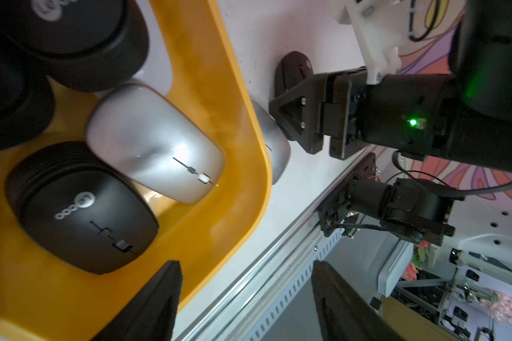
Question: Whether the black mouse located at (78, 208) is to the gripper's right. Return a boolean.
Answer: False

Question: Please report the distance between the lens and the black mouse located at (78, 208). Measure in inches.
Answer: 5

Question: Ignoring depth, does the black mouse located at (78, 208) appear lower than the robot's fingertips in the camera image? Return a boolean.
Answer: False

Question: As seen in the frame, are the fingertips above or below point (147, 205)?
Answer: Below

